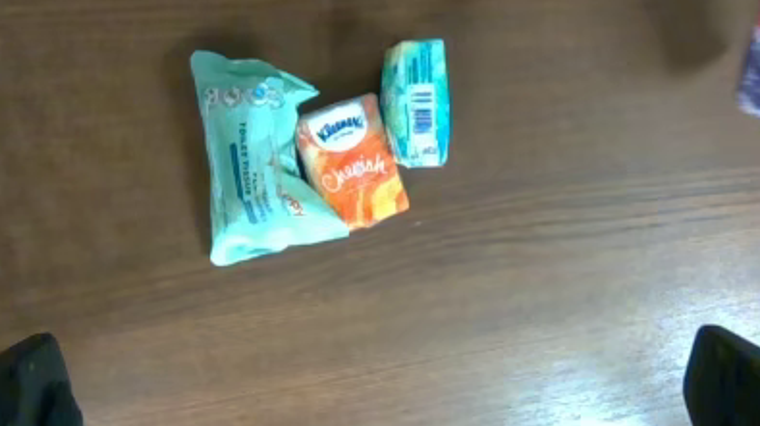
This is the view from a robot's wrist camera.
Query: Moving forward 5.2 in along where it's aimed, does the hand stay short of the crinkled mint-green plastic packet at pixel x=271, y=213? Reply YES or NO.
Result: YES
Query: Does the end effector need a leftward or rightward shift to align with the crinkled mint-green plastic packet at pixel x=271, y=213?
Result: Looks like left.
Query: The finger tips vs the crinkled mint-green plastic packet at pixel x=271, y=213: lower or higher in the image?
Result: In the image, the finger tips appear lower than the crinkled mint-green plastic packet at pixel x=271, y=213.
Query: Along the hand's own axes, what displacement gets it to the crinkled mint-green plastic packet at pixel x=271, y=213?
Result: Go 2.5 in left, 4.7 in down and 9.1 in forward.
